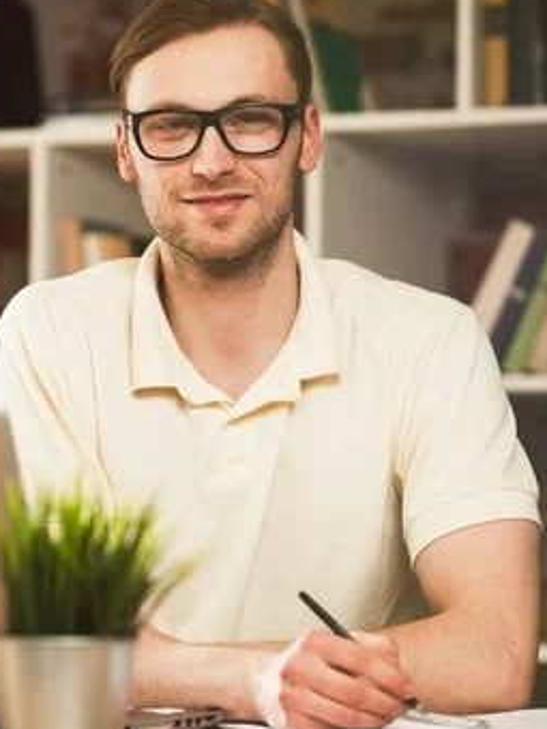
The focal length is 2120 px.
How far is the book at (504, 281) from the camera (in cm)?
326.4
